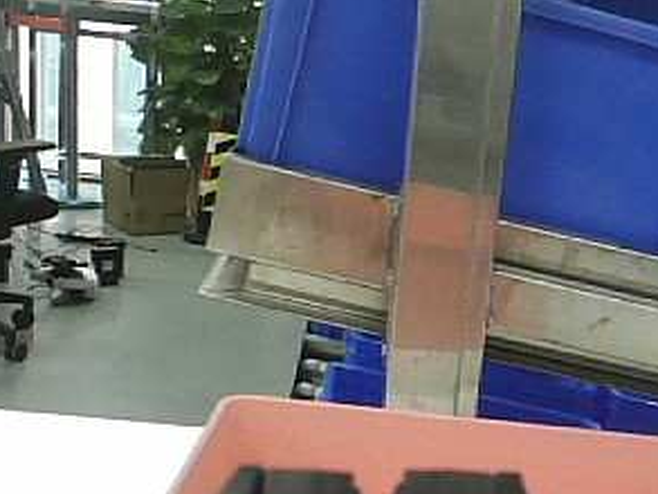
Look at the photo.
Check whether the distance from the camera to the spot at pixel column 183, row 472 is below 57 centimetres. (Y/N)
Y.
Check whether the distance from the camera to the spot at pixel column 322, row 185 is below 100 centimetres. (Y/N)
Y.
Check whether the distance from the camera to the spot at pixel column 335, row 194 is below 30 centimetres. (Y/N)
N.
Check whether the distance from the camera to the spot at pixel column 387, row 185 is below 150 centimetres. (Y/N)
Y.
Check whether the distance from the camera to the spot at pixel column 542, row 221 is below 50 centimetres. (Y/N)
N.
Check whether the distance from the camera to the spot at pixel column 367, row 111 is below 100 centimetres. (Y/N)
Y.
